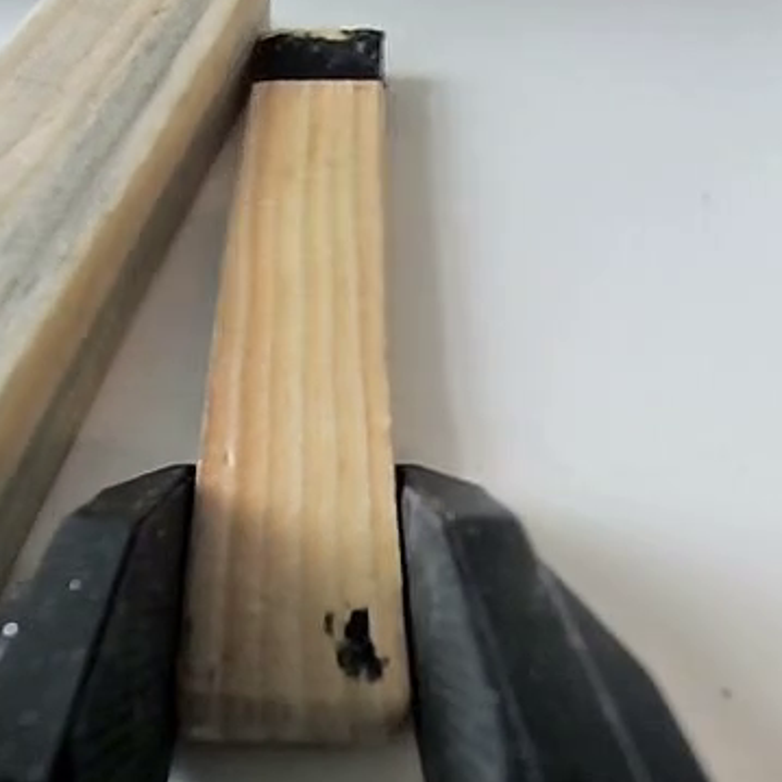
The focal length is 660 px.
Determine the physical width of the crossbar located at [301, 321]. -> about 2.7 cm
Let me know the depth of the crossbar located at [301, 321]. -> about 10.5 cm
